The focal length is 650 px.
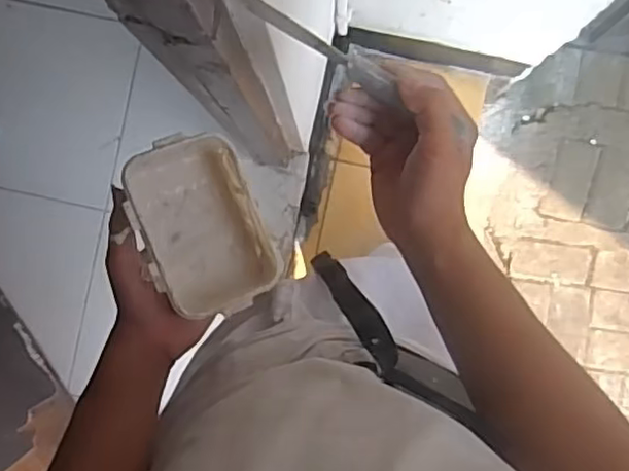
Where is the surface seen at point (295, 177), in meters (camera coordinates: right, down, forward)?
(-0.039, -0.119, 1.346)

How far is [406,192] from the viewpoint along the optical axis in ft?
1.571

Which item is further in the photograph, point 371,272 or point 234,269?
point 371,272

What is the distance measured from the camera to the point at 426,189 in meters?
0.466

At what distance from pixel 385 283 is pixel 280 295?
113 millimetres

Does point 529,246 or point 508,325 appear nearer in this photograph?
point 508,325

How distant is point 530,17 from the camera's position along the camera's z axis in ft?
3.736

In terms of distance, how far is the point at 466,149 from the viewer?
482 millimetres

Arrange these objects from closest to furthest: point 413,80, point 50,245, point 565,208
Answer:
point 413,80, point 50,245, point 565,208

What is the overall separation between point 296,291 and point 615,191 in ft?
4.365

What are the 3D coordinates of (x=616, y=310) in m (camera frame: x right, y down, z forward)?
(0.783, 0.196, 1.720)

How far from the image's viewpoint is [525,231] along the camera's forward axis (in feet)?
5.704

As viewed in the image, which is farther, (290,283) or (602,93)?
(602,93)

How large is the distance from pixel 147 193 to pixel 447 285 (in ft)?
0.838

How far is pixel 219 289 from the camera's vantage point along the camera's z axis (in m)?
0.560

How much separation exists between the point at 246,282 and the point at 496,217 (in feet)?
4.287

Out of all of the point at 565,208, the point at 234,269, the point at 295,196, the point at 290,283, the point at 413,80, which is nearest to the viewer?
the point at 413,80

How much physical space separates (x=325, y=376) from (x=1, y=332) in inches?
41.43

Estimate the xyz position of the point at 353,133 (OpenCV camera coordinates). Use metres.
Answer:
(0.029, -0.076, 0.488)

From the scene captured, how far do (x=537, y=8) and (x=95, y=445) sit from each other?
3.211ft

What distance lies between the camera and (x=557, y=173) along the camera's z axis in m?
1.741

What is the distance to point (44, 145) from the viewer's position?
147.2cm

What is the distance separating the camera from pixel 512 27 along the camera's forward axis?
118.5 cm
